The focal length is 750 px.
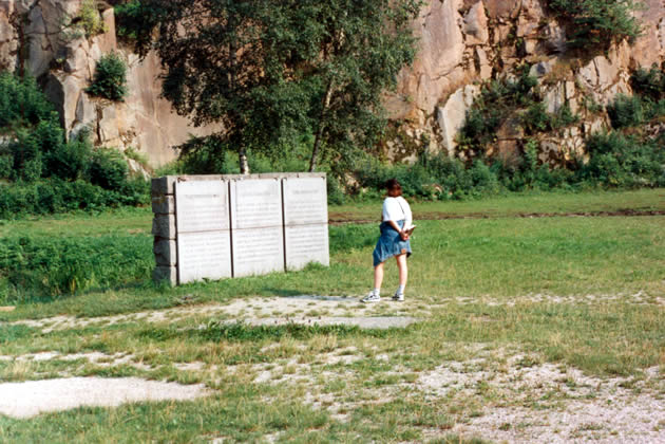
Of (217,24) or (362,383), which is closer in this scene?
(362,383)

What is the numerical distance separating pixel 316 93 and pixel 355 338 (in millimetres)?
17801

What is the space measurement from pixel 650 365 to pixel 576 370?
30.6 inches

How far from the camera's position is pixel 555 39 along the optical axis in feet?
151

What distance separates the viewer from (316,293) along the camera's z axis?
14242 mm

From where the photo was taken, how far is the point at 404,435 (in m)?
6.04

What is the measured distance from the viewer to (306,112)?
26.0 metres

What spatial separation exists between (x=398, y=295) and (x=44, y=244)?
11790 millimetres

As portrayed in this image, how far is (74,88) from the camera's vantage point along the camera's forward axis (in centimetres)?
3959

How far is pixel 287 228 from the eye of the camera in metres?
17.5

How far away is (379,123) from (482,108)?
68.8 feet

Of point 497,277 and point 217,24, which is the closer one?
point 497,277

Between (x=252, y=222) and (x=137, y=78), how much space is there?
2942cm

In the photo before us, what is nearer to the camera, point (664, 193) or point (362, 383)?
point (362, 383)

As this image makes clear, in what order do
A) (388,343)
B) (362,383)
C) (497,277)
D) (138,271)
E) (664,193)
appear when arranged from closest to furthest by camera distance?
(362,383) → (388,343) → (497,277) → (138,271) → (664,193)

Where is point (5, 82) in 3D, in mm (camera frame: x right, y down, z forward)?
(-17305, -7353, 39844)

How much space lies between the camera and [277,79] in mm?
25453

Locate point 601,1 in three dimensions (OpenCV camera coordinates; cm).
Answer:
(1602, -1312, 4484)

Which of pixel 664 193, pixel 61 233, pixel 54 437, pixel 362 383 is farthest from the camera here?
pixel 664 193

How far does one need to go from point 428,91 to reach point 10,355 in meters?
38.6

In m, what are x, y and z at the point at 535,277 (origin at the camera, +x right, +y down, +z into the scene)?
(4.14, 1.13, 15.32)

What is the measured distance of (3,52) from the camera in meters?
41.8

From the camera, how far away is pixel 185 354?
903 cm
